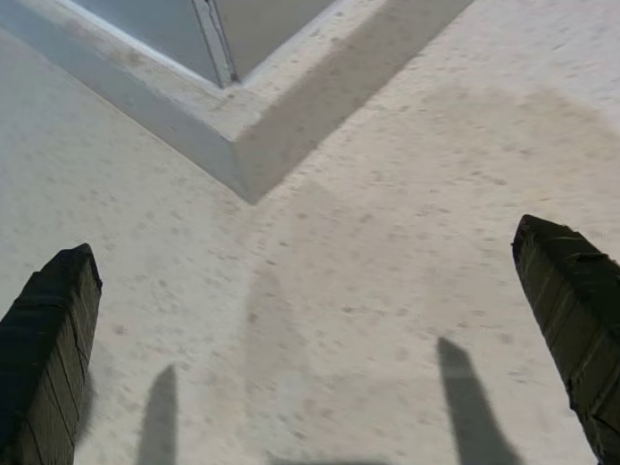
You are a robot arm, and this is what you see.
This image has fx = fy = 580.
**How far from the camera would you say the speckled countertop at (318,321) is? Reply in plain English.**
The camera depth at the speckled countertop at (318,321) is 8.6 inches.

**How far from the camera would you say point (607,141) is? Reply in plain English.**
The camera depth at point (607,141) is 9.8 inches.

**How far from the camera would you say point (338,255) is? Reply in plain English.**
The camera depth at point (338,255) is 9.2 inches.

